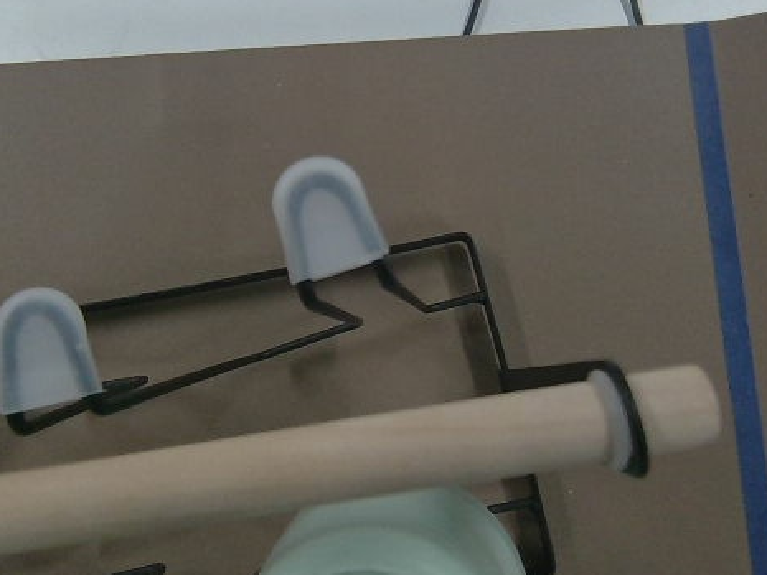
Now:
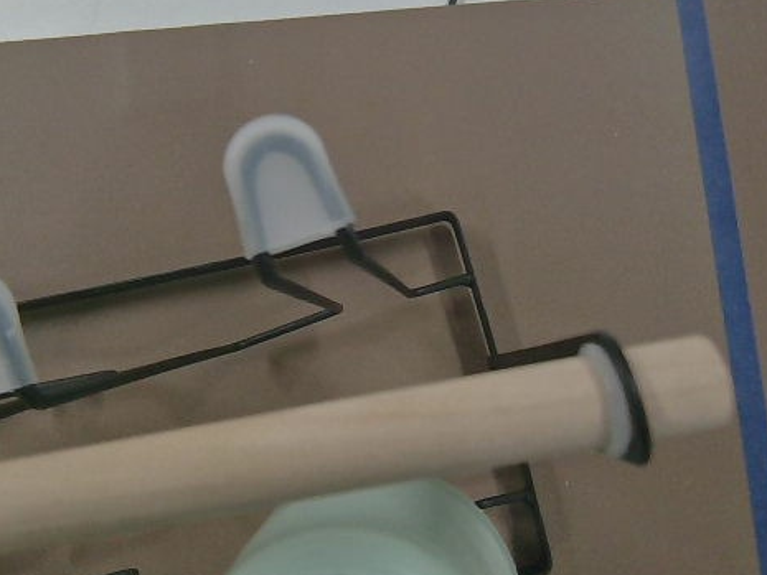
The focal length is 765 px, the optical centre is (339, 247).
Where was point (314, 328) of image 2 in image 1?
[334, 340]
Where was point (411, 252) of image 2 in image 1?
[427, 268]
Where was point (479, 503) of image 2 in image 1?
[490, 508]
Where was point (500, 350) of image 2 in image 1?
[511, 365]
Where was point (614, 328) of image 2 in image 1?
[619, 349]
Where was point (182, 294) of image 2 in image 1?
[209, 304]
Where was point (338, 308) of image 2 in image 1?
[359, 322]
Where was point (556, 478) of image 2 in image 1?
[561, 487]
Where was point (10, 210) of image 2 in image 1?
[48, 221]
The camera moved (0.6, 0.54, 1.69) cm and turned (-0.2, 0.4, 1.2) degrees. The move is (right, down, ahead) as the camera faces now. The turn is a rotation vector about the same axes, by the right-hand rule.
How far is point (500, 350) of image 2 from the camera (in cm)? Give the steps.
Match in image 1: (511, 365)
Lens distortion: small
Corrected for the turn = (511, 365) rotated by (0.2, -0.4, -1.2) degrees = (508, 359)
Disparity in y = 359 - 350 = 9 px, too small to triangulate
Estimated depth ≈ 29.0 cm
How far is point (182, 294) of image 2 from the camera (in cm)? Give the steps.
Match in image 1: (209, 304)
Lens distortion: small
Corrected for the turn = (209, 304) rotated by (0.2, -0.4, -1.2) degrees = (205, 304)
Disparity in x = 205 - 182 = 23 px
Pixels from centre = 205 - 339 = -134 px
Depth = (focal length · move right - pixels from centre · move ahead) / disparity = (765 · 0.6 - (-134) · 1.69) / 23 = (459 - (-226.46)) / 23 = 685.46 / 23 = 29.8 cm
